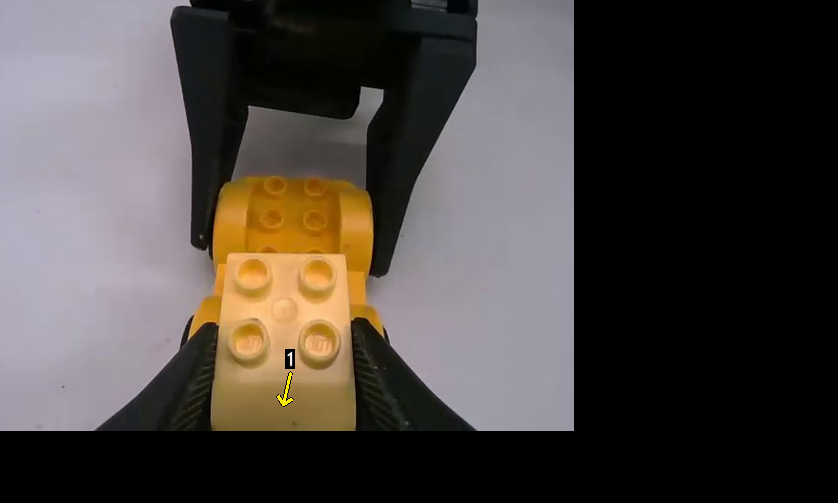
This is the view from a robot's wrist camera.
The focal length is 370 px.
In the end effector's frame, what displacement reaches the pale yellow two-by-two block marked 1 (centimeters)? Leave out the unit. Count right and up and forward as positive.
-0.1, -0.3, -1.6
